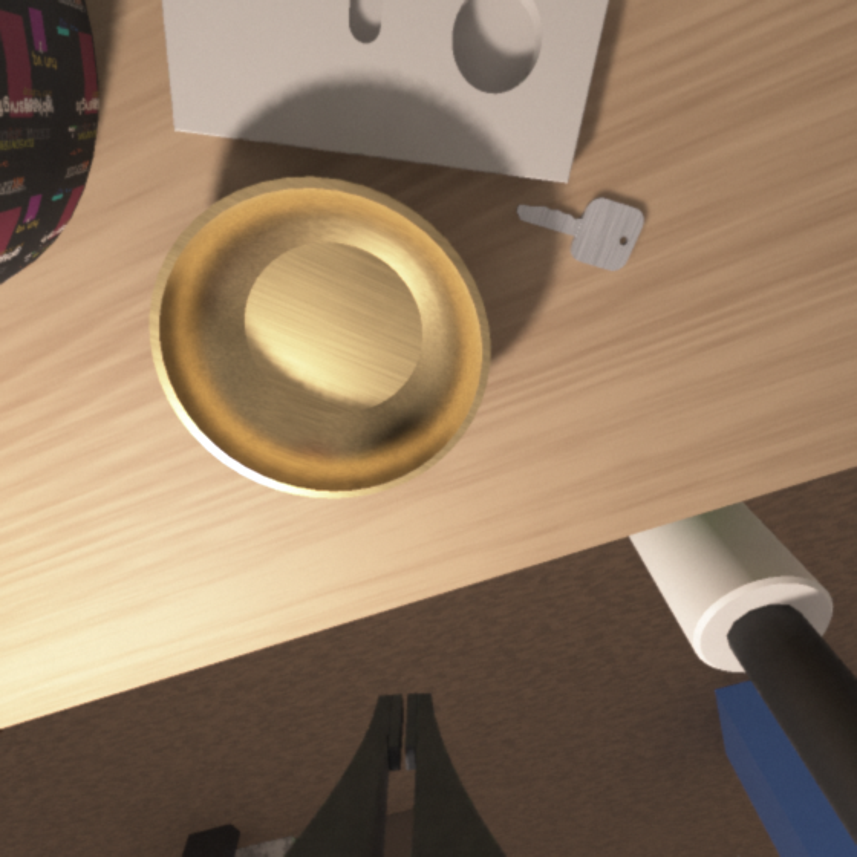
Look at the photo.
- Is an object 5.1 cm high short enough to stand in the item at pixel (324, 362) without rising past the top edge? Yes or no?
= No.
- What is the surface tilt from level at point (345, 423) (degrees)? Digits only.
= 31
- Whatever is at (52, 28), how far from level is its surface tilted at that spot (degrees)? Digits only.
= 82
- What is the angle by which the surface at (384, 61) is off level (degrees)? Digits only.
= 0
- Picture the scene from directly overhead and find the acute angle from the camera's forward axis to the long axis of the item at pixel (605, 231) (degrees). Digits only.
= 70
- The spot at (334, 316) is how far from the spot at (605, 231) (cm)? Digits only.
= 12.9
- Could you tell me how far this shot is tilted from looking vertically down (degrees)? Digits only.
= 29
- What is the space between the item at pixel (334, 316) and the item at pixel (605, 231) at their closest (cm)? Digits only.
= 3.9
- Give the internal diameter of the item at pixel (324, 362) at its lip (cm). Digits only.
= 13.1
